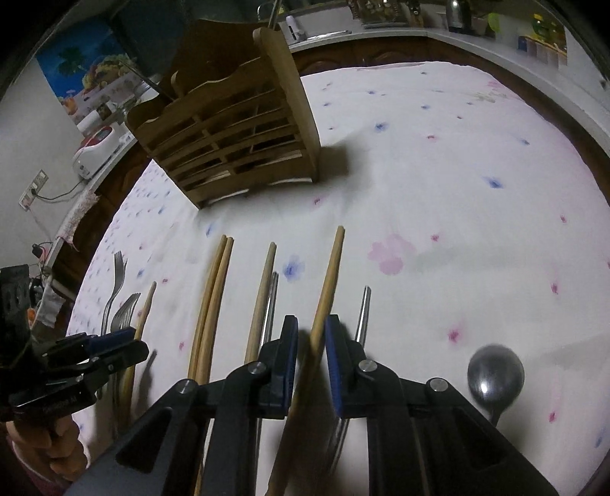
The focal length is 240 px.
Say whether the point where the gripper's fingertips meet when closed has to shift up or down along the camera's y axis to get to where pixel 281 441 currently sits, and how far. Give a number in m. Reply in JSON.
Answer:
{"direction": "down", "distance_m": 0.060}

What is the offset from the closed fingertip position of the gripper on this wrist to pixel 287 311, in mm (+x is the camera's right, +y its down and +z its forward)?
(-14, -6, 10)

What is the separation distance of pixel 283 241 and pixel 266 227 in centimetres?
2.3

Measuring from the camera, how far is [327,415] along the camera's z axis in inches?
3.98

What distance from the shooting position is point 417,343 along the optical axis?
0.348 ft

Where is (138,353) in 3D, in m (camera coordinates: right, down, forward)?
(-0.135, 0.073, 0.139)

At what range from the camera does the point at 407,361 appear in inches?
4.06

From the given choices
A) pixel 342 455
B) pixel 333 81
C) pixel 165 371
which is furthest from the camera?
pixel 333 81

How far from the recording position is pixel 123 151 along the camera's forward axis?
2.539ft

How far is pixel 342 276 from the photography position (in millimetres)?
141

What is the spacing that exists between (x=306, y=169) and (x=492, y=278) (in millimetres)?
164

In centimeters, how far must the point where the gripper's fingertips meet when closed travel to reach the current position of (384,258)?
5.9

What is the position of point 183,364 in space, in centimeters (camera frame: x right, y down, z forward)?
(-9.1, 7.4, 14.0)

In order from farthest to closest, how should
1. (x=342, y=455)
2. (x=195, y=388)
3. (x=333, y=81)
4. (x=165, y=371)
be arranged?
(x=333, y=81) > (x=165, y=371) > (x=342, y=455) > (x=195, y=388)

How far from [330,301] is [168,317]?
13.6 centimetres

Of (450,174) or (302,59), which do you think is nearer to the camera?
(450,174)

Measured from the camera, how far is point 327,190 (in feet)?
0.60

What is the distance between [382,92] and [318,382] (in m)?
0.36

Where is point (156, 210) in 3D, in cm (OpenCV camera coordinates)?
(-22.0, -7.4, 27.9)

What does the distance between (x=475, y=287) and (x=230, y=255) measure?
173 millimetres

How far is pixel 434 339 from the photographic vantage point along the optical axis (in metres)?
0.10

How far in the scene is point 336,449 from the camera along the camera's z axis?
0.09m

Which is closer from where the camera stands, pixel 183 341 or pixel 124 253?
pixel 183 341

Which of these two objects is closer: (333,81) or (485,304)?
(485,304)

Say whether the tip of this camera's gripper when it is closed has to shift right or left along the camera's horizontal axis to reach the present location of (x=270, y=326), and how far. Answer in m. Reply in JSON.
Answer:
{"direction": "left", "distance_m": 0.025}

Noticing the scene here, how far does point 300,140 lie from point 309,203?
51mm

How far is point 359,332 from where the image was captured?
120 mm
